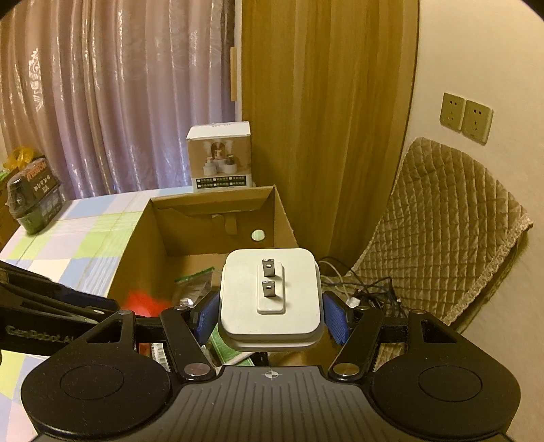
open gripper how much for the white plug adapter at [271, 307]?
The real-world width of the white plug adapter at [271, 307] is close to 5.1 cm.
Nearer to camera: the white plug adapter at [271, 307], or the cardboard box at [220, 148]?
Between the cardboard box at [220, 148] and the white plug adapter at [271, 307], the nearer to the camera turns out to be the white plug adapter.
